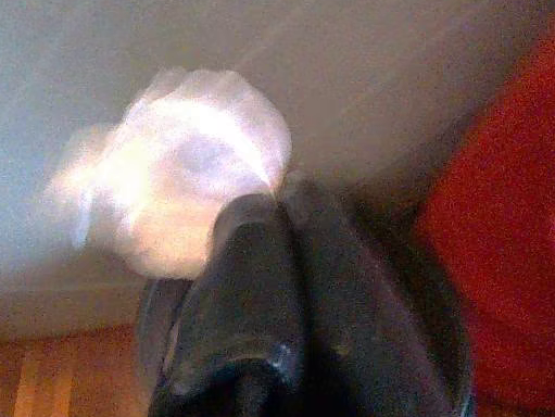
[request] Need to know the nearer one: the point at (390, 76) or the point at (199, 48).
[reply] the point at (199, 48)
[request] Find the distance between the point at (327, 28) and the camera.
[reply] roughly 31.2 centimetres
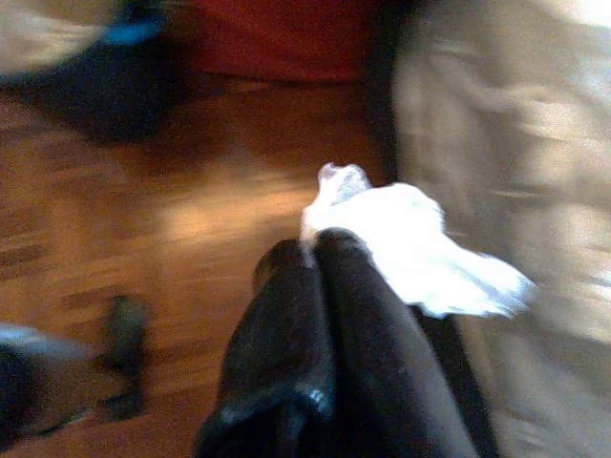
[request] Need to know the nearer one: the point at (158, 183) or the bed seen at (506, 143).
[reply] the bed seen at (506, 143)
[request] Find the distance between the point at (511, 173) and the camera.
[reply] roughly 27.4 centimetres
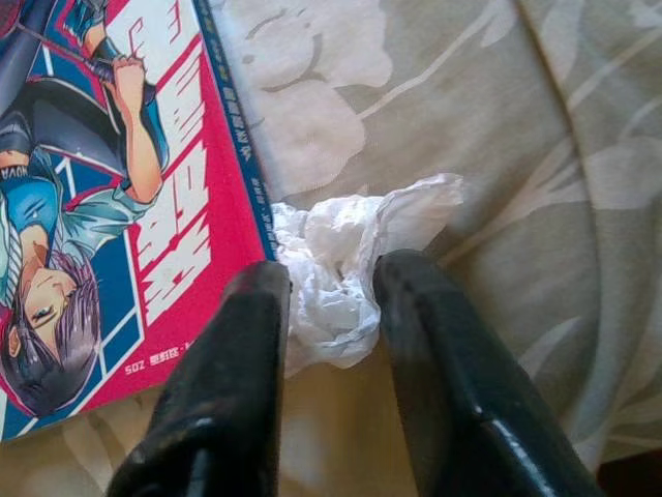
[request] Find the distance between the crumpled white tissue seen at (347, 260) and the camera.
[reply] roughly 13.0 centimetres
